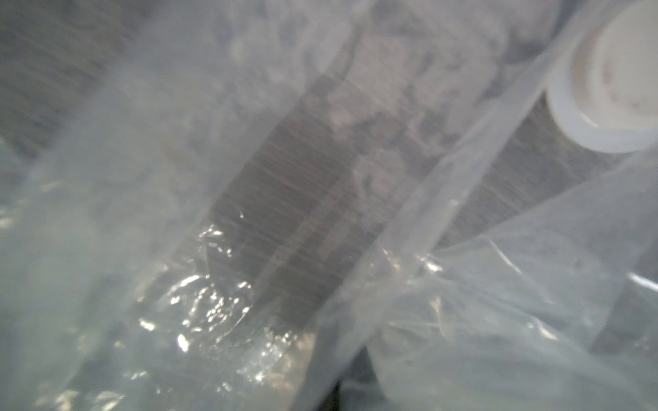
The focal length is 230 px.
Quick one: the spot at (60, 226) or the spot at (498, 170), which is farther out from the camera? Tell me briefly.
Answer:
I'd go with the spot at (498, 170).
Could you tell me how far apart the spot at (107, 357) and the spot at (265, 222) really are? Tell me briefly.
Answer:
About 2.8 in, straight-line.
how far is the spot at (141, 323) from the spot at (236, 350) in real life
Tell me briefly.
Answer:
About 1.4 in, straight-line.
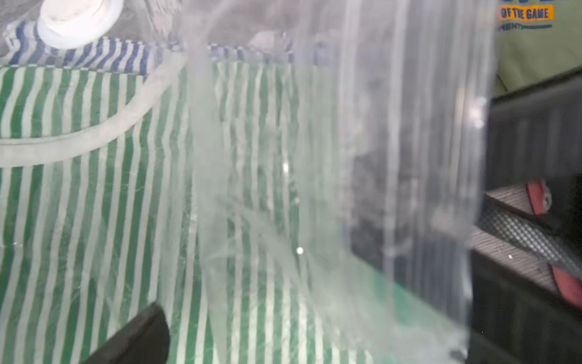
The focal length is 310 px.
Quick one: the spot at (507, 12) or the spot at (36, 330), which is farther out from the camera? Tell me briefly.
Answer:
I'd go with the spot at (507, 12).
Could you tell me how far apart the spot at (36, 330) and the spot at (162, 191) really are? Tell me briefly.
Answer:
About 3.8 in, straight-line.
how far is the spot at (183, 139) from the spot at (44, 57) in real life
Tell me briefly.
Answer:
About 4.6 in, straight-line.
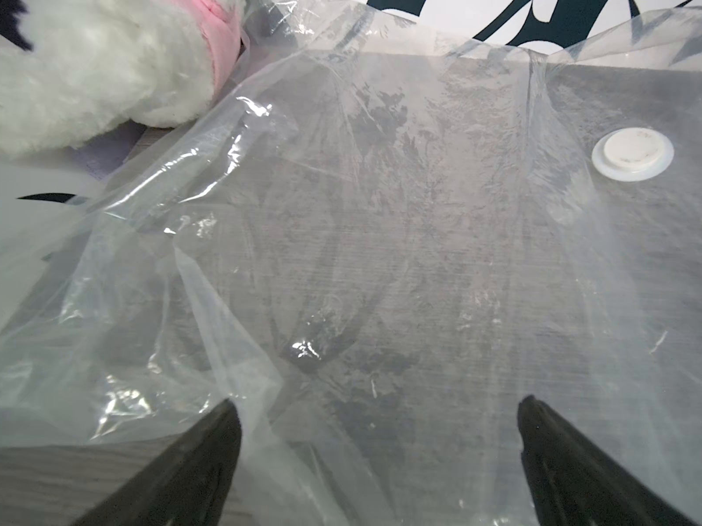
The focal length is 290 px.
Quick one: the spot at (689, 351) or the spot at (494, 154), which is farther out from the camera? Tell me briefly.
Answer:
I'd go with the spot at (494, 154).
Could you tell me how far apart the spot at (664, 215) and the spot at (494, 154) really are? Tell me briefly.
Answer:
About 5.6 in, straight-line.
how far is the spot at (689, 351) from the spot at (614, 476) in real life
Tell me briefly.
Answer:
About 7.5 in, straight-line.
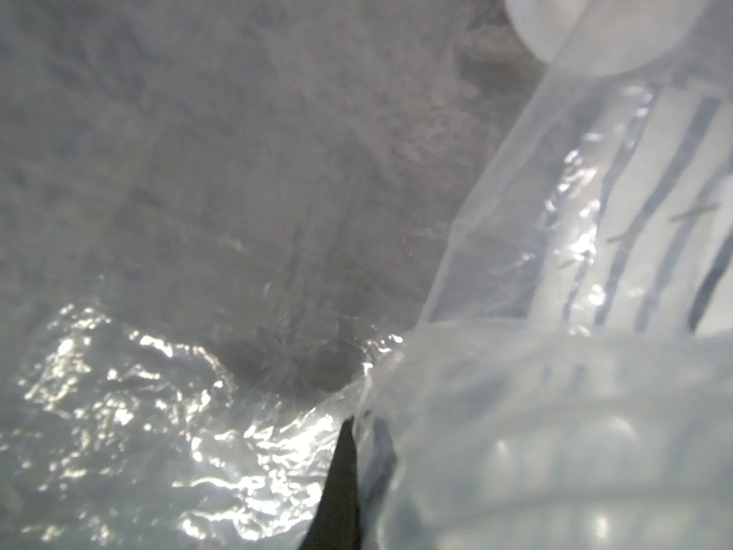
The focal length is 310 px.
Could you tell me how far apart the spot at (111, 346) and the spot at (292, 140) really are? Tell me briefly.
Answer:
About 2.8 in, straight-line.
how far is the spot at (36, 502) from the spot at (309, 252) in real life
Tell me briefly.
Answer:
About 4.1 in, straight-line.
